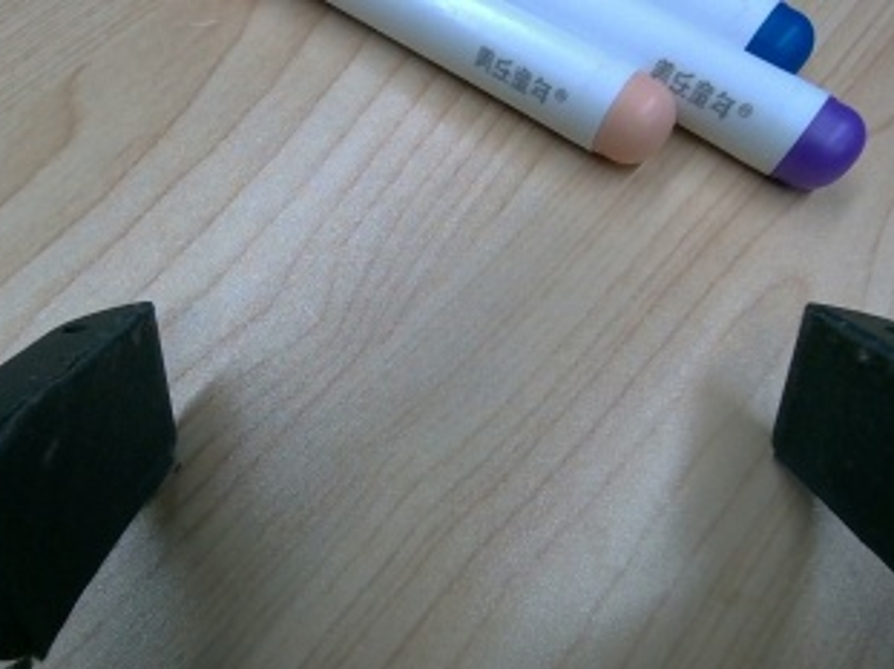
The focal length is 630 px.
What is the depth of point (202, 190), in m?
0.11
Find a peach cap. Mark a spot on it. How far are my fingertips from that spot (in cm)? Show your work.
Where the fingertips would meet: at (484, 356), depth ~ 11.2 cm
Peach cap: at (636, 119), depth ~ 10.4 cm
Ahead = object depth - fingertip depth = 10.4 - 11.2 = -0.8 cm
Right of the fingertips ~ 2.5 cm
Down from the fingertips ~ -4.0 cm
Total distance = sqrt(ahead**2 + right**2 + down**2) = sqrt((-0.8)**2 + 2.5**2 + (-4.0)**2) = 4.8 cm
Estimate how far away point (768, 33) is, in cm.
11.0
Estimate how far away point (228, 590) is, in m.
0.09
